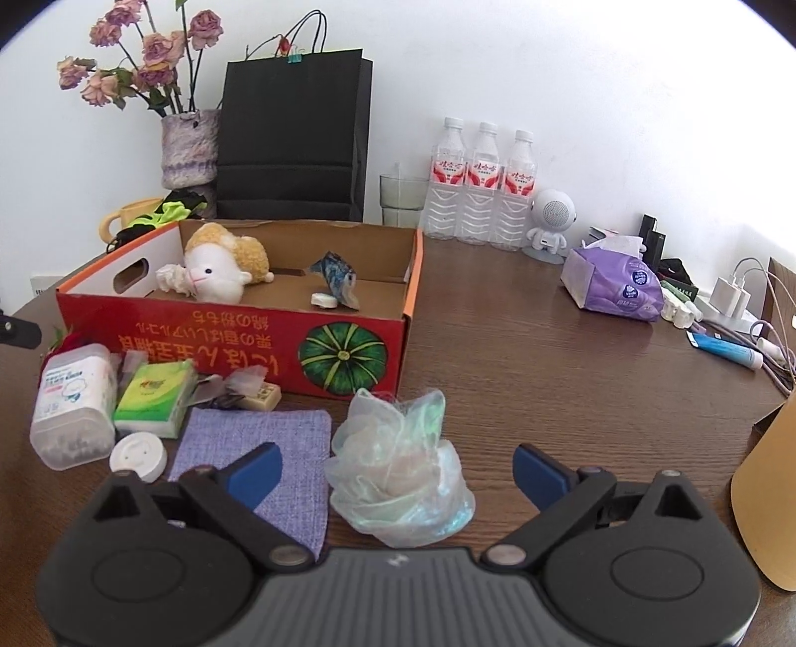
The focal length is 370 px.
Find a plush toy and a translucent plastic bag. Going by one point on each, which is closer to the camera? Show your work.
Plush toy: pixel (222, 261), depth ≈ 32.3 cm
Translucent plastic bag: pixel (396, 479), depth ≈ 15.3 cm
Compare the depths: 15.3 < 32.3
Closer to the camera: translucent plastic bag
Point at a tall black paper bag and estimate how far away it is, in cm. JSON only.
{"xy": [294, 122], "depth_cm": 48.5}
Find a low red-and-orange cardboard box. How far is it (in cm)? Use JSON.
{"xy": [313, 351], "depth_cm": 23.5}
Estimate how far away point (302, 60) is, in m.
0.433
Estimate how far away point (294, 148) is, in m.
0.508
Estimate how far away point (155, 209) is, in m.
0.526
